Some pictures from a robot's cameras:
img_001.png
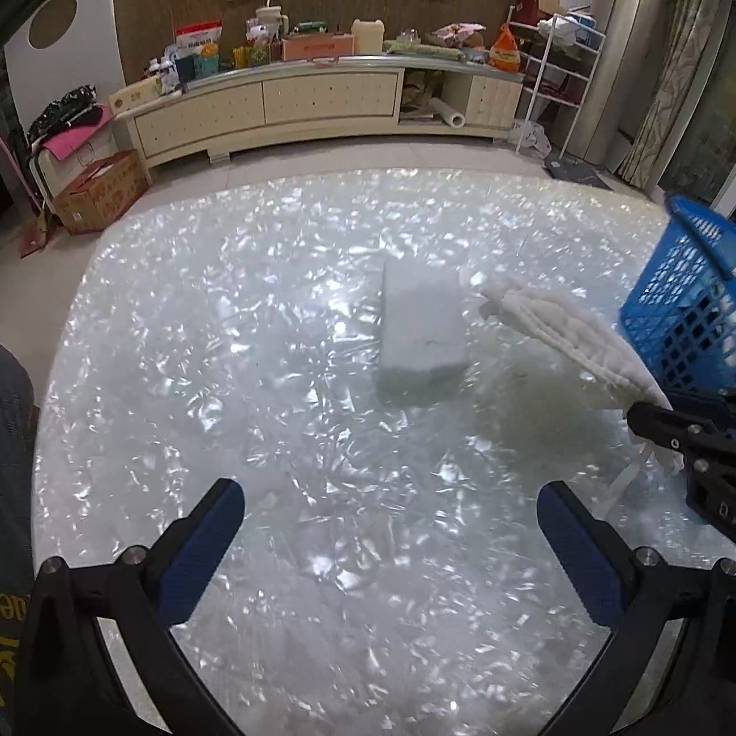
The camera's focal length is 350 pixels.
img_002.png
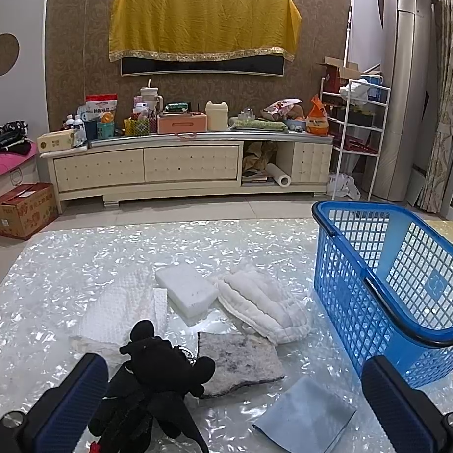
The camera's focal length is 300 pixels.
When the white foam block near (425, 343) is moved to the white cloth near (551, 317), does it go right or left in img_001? Right
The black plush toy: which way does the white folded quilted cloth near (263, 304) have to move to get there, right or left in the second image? Left
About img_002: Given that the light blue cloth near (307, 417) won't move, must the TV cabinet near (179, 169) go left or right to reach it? Right
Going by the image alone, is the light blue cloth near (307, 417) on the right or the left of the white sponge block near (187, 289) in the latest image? Right
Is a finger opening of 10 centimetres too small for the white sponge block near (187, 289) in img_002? No
